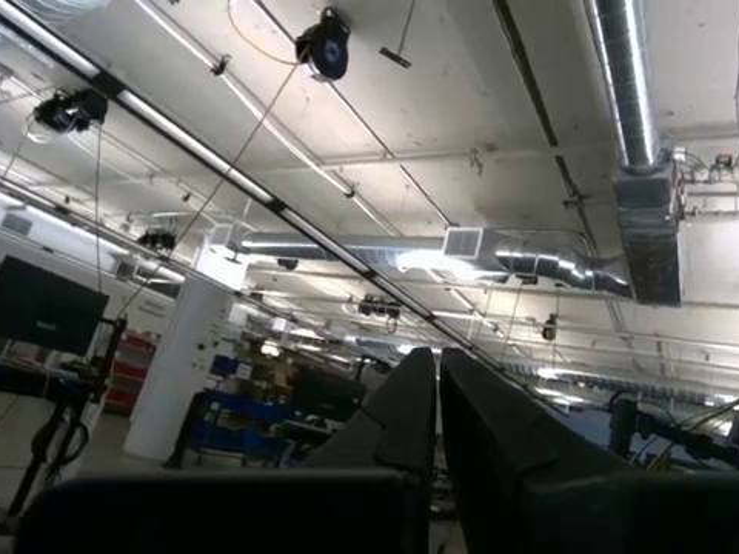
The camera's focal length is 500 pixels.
For this image, is pixel [502, 63] less than 10 feet away from the camera? Answer in JSON. Answer: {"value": true}
Please report the distance between the lens and pixel [227, 448]. (Unit: feet) Roughly is fine. Answer in JSON. Answer: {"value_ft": 15}
depth of pixel [316, 319]
(Unit: feet) Roughly is fine. Answer in JSON. Answer: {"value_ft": 18}
Compare the depth of pixel [151, 445] and pixel [713, 96]; which is closer to the camera? Answer in JSON. Answer: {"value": "pixel [713, 96]"}
What is the depth value of pixel [553, 365] (feet)? Roughly is fine. Answer in JSON. Answer: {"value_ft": 17}
